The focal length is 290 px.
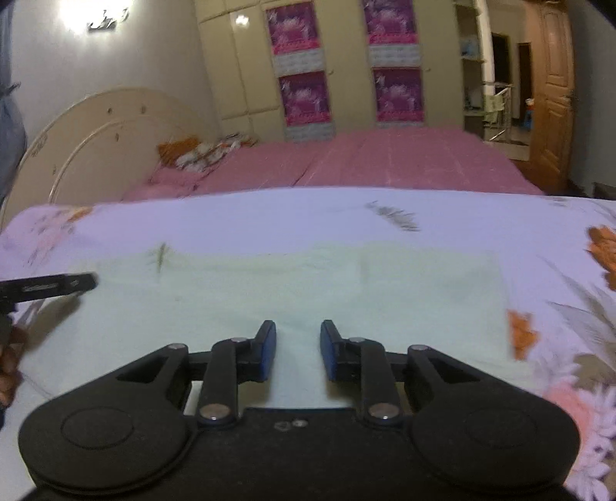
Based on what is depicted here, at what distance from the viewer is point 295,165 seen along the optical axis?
4.496 ft

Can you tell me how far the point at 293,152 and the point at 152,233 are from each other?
1.468 m

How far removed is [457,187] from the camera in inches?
34.52

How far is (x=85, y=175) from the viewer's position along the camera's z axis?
1.038 meters

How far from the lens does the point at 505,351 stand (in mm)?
122

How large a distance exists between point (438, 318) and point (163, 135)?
6.273 ft

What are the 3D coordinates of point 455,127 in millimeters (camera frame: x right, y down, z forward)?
(1246, -1128, 1932)

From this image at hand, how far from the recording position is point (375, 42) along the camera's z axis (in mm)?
1639

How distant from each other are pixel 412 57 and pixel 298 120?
1081 mm

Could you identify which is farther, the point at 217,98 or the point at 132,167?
the point at 217,98

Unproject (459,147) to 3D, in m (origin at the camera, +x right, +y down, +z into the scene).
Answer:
(0.802, -0.610, 1.242)

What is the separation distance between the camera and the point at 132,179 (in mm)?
1347

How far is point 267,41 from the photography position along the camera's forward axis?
68.95 inches

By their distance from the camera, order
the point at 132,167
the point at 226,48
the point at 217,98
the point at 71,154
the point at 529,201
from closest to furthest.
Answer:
the point at 529,201 → the point at 71,154 → the point at 132,167 → the point at 226,48 → the point at 217,98

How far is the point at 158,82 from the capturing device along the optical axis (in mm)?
1446

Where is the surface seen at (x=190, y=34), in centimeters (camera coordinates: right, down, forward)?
(-92.3, -187.6, 163.4)

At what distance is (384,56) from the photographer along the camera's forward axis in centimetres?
170.2

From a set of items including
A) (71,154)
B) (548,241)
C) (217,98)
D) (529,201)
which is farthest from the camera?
(217,98)

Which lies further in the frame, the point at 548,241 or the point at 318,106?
the point at 318,106

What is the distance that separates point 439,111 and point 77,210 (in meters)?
2.397

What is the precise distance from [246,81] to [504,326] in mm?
2489

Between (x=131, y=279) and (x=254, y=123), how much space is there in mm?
2343
